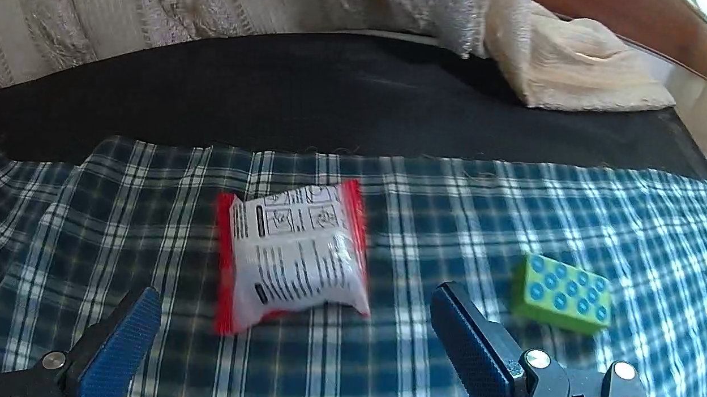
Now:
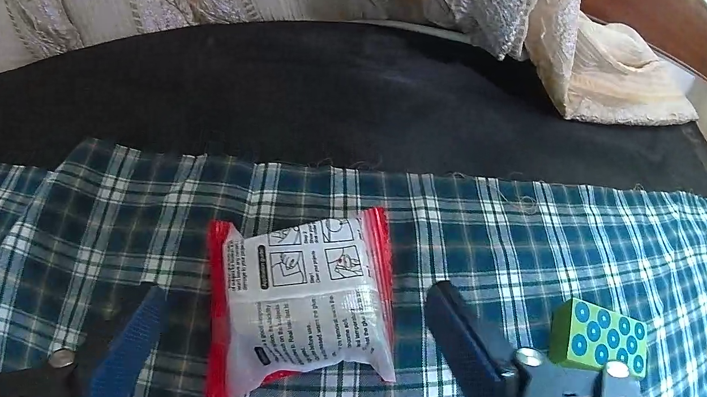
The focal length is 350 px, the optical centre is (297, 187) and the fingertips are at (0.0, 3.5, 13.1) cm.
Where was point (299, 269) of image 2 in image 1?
[288, 222]
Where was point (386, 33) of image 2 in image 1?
[365, 41]
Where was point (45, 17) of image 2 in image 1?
[64, 32]
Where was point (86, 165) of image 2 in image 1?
[111, 157]
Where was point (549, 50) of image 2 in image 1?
[506, 47]
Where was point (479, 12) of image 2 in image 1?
[438, 18]
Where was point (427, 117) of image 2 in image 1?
[398, 111]
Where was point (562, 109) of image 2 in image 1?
[524, 99]
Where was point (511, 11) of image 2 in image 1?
[465, 15]
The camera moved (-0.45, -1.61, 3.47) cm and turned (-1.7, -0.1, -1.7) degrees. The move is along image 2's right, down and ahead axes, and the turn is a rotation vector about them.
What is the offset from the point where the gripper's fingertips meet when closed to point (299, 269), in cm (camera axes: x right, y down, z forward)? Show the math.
Match in image 1: (288, 222)
Lens distortion: small
Corrected for the turn = (288, 222) rotated by (1.7, 0.1, 1.7) degrees = (288, 211)
Parallax in y = 211 - 269 = -58 px
Pixels from centre = 211 - 187 = 24 px
Depth = (focal length * move down - pixels from centre * move ahead) / parallax = (350 * (-1.61) - 24 * 3.47) / (-58) = (-563.5 - 83.28) / (-58) = -646.78 / (-58) = 11.2 cm
Right of the camera = (x - centre x) * depth / focal length = (299 - 297) * 11.2 / 350 = 0.1 cm
Down from the camera = (y - centre y) * depth / focal length = (269 - 187) * 11.2 / 350 = 2.6 cm
From the fingertips = (right, down, depth) - fingertips = (0.1, 2.6, 11.2) - (0.0, 3.5, 13.1) = (0.1, -0.9, -1.9) cm
Between the fingers? maybe
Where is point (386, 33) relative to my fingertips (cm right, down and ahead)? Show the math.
Match in image 1: (365, 41)
Lens distortion: too large to triangulate
Estimated depth ≈ 23.2 cm
Right of the camera ≈ 6.5 cm
Down from the camera ≈ -11.3 cm
From the fingertips = (right, down, depth) - fingertips = (6.5, -11.3, 23.2) - (0.0, 3.5, 13.1) = (6.5, -14.8, 10.1) cm
Between the fingers? no
